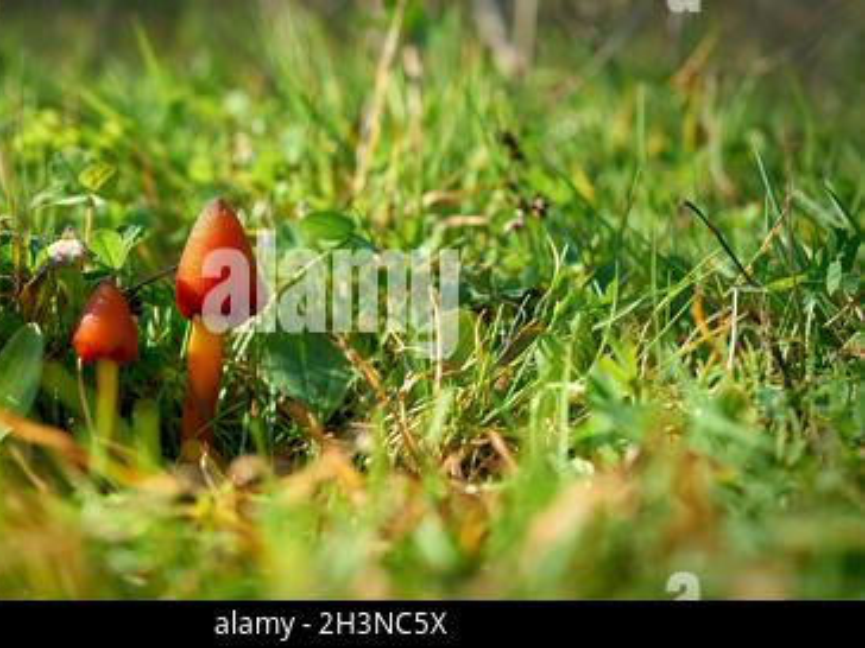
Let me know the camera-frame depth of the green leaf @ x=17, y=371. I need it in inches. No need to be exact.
17 inches.
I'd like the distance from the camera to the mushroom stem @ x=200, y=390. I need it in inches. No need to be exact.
18 inches.
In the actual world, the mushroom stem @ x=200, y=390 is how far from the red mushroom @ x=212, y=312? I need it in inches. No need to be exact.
1 inch.
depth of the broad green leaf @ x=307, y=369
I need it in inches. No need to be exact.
19 inches.
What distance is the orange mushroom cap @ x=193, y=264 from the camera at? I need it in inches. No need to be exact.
17 inches.
